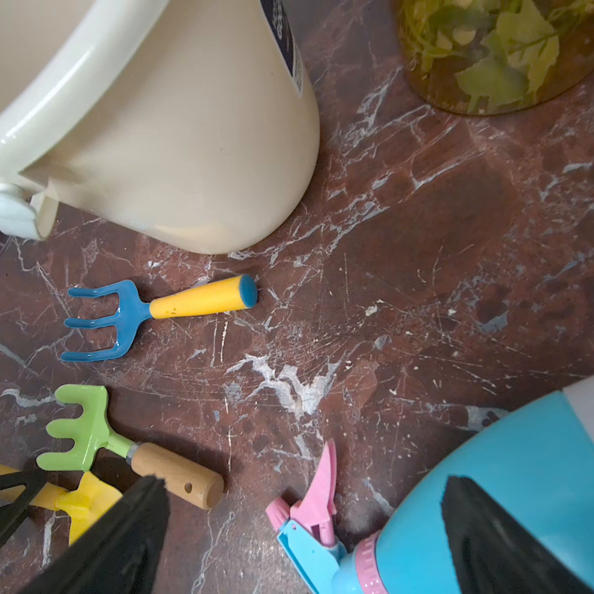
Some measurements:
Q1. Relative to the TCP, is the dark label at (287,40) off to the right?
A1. No

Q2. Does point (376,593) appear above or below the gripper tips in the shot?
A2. Below

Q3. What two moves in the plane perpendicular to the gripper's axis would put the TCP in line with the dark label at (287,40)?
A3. Left: 1.1 centimeters, then up: 12.6 centimeters

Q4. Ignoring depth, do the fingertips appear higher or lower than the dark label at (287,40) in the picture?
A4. Lower

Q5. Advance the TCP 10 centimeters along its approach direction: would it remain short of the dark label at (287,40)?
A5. Yes

